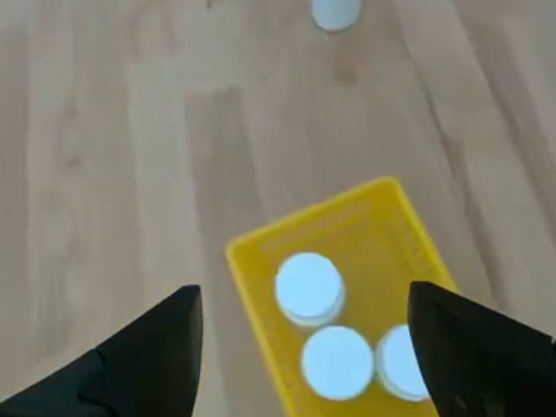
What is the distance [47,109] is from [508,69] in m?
0.39

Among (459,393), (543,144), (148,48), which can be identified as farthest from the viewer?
(148,48)

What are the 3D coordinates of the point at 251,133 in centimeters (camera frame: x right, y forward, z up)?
(-2.2, 39.1, 6.0)

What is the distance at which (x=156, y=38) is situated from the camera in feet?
1.43

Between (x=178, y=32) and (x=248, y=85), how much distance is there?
3.60 inches

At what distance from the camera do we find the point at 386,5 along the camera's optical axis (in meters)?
0.42

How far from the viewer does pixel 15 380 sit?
0.34m

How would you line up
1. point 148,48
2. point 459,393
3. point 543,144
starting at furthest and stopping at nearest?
point 148,48
point 543,144
point 459,393

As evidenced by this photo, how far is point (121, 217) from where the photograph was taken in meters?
0.38

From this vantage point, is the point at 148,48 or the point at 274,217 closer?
the point at 274,217

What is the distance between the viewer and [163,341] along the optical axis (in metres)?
0.08

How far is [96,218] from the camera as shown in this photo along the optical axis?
381mm

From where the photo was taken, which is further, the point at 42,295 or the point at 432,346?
the point at 42,295

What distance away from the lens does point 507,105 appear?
0.37 meters

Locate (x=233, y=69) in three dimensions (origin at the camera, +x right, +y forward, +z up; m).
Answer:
(-0.038, 0.415, 0.119)

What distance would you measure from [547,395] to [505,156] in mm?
331

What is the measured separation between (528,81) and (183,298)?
0.37 metres

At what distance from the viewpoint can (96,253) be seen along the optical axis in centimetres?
37.1

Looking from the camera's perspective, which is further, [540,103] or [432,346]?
[540,103]

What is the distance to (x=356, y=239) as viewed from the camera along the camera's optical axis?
1.148 feet

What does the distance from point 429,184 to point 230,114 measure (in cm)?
16.7

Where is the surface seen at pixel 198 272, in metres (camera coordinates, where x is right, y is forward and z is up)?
(-0.060, 0.357, -0.048)

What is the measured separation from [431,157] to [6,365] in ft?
1.16
